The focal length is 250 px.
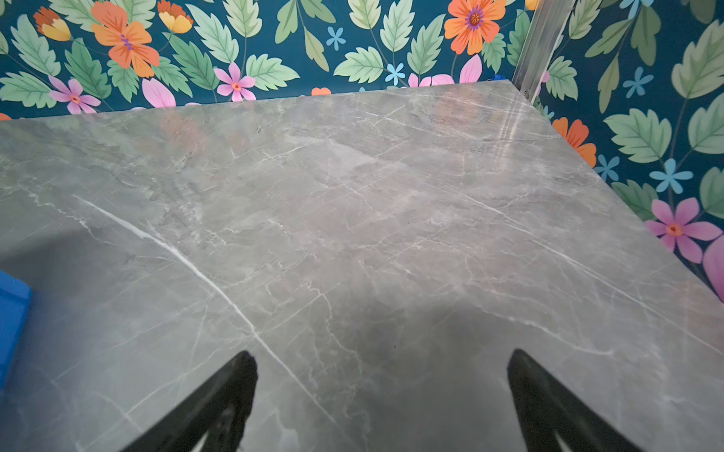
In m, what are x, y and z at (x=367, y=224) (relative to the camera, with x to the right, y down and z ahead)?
(-0.004, 0.005, 0.228)

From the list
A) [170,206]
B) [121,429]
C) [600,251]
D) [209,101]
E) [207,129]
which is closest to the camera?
[121,429]

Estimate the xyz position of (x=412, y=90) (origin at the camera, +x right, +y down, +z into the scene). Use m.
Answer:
(0.063, -0.189, 0.398)

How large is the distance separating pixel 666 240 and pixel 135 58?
674 millimetres

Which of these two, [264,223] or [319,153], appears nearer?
[264,223]

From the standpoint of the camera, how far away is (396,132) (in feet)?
1.053

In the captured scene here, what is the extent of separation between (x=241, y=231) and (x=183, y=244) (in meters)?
0.048

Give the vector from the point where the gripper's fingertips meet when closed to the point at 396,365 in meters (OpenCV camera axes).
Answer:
(0.016, 0.036, 0.064)

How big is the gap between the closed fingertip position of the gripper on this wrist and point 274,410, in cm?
9.3

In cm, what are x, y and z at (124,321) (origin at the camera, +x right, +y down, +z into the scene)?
(-17.6, 6.9, 18.0)

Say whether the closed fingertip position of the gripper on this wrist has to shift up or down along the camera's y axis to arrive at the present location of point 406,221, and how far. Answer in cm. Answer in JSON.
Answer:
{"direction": "up", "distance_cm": 4.8}

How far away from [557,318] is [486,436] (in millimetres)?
88

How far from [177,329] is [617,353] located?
0.288 meters

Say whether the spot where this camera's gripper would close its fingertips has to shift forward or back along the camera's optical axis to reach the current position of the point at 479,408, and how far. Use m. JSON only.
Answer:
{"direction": "forward", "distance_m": 0.049}

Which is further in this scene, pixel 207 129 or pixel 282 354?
pixel 207 129

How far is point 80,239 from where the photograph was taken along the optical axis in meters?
0.228

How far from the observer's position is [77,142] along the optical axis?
332 millimetres

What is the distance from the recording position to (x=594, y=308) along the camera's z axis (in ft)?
0.577

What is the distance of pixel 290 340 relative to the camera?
16.9cm

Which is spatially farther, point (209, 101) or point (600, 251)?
point (209, 101)

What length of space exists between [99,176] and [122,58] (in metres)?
0.184

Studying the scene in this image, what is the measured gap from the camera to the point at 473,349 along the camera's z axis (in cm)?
16.3

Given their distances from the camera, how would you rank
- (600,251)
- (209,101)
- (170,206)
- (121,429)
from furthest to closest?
(209,101), (170,206), (600,251), (121,429)

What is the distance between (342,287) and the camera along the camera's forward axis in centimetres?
19.2

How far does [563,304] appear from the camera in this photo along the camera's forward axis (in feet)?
0.586

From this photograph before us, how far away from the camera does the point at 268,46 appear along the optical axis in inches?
14.03

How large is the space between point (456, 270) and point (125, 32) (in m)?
0.496
